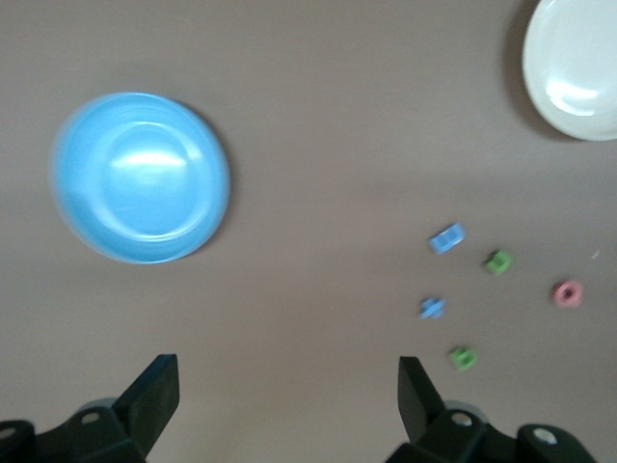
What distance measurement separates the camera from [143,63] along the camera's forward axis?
0.432 metres

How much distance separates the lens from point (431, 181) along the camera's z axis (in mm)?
465

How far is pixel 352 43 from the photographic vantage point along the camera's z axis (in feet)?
1.414

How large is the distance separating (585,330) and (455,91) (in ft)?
1.218

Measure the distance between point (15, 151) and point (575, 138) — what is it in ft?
2.245

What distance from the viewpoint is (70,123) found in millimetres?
443

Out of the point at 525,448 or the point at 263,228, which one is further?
the point at 263,228

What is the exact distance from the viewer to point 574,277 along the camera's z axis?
19.42 inches

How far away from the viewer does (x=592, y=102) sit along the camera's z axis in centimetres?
43.4

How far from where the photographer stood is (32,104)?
439 mm

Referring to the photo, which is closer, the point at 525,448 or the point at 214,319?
the point at 525,448

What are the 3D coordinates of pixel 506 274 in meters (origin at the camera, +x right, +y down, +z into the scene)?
(0.258, 0.051, 0.491)

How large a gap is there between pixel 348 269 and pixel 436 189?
0.150m

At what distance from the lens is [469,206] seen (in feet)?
1.550

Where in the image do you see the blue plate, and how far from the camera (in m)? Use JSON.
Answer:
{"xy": [141, 178], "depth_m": 0.453}

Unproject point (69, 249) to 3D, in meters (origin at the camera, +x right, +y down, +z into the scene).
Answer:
(-0.309, 0.018, 0.474)

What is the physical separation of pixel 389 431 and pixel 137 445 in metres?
0.495

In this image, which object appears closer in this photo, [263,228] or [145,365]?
[263,228]
